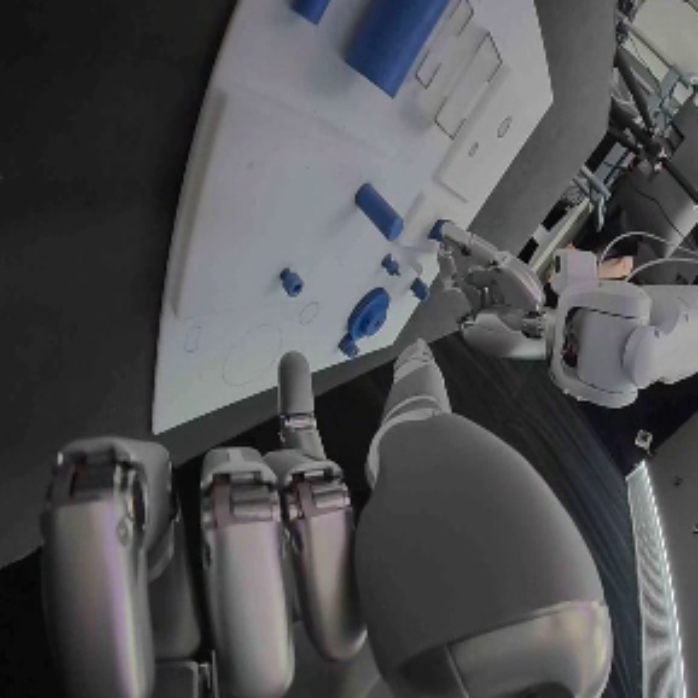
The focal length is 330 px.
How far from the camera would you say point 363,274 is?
1.023 ft

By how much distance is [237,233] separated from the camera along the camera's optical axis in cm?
17.9

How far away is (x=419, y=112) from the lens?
21.5 centimetres

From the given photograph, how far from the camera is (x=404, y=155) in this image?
0.780ft

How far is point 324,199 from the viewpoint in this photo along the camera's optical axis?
0.687 ft

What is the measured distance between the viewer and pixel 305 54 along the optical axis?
0.15 metres

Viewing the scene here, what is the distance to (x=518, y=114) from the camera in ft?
0.96

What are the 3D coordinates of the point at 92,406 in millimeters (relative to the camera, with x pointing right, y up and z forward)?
(-180, -25, 189)

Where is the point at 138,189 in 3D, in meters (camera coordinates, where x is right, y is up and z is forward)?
(-0.107, 0.069, 0.145)

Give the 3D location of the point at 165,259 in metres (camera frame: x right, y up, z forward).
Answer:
(-0.109, 0.045, 0.178)

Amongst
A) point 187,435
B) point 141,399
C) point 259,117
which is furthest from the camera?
point 187,435

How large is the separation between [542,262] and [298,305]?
179.6cm

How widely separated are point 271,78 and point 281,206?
6.0 cm

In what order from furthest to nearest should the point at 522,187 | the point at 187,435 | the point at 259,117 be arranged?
the point at 522,187, the point at 187,435, the point at 259,117

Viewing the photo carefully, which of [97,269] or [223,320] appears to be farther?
[223,320]

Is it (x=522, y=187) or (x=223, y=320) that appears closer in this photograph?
(x=223, y=320)

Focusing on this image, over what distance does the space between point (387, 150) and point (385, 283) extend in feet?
0.49

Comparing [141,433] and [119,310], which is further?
[141,433]

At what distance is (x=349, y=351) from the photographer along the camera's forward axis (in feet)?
1.22

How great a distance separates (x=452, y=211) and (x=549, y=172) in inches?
12.92

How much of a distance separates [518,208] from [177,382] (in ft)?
1.87

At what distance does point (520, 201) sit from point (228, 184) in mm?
526

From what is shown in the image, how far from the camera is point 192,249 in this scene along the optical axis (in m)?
0.16
